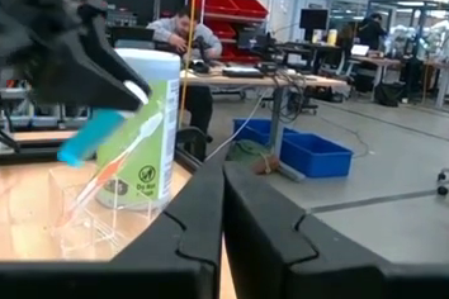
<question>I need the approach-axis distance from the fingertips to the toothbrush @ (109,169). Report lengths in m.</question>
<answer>0.309 meters</answer>
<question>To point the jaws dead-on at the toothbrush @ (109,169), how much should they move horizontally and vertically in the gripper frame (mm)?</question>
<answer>91 millimeters left / 170 millimeters down</answer>
